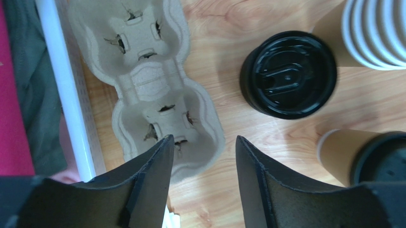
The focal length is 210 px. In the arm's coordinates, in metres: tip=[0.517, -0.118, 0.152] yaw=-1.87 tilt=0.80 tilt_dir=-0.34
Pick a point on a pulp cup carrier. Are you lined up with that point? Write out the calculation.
Pulp cup carrier: at (147, 90)
Going straight down, the gripper lands at: (202, 129)
Offset right in the picture ≈ -0.055 m
Offset up in the picture ≈ 0.040 m
Picture right, in the arm's axes = (cos(yaw), sin(yaw)) = (cos(-1.87), sin(-1.87)) = (-0.295, -0.956)
Picture up, in the arm's axes = (-sin(yaw), cos(yaw)) = (0.956, -0.295)
Move = offset right × picture right + offset up × picture up = -0.055 × (-0.295, -0.956) + 0.040 × (0.956, -0.295) = (0.054, 0.041) m
Target = tip + move = (0.517, -0.118) + (0.054, 0.041) = (0.571, -0.077) m
Length of the move = √(0.054² + 0.041²) = 0.068 m
Lined up (within 0.02 m)? 0.068 ≥ 0.02, so no
